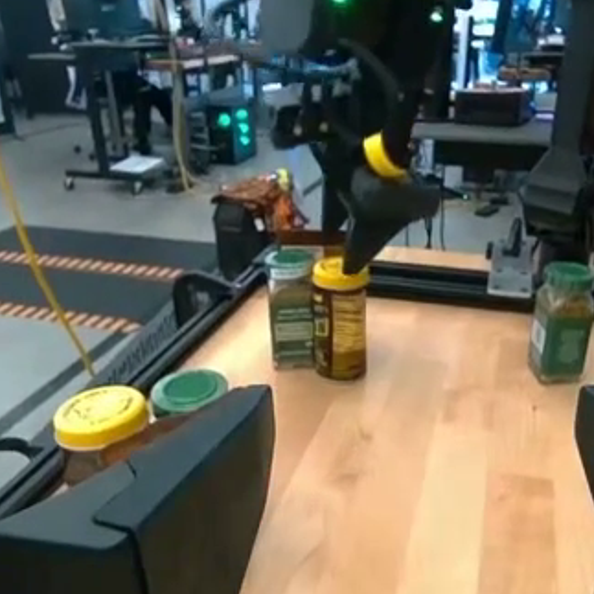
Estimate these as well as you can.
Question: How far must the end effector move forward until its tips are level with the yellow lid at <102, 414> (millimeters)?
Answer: Roughly 191 mm ahead of the tips.

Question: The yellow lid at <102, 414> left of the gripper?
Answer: Yep.

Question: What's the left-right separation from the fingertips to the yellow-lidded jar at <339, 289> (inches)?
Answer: From here, 1.5 in to the left.

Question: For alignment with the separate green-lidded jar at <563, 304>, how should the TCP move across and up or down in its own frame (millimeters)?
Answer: It's 157 mm to the right and 112 mm down.

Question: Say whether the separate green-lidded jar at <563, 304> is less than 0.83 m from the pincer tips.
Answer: Yep.

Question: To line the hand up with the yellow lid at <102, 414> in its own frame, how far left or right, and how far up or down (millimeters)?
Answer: The sideways and vertical offset from the gripper's axis to the yellow lid at <102, 414> is 159 mm to the left and 106 mm down.

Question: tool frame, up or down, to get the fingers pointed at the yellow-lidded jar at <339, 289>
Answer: In the tool frame, the vertical direction toward the yellow-lidded jar at <339, 289> is down.

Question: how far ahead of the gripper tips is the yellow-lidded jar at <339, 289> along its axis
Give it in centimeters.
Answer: Around 39.9 cm forward.

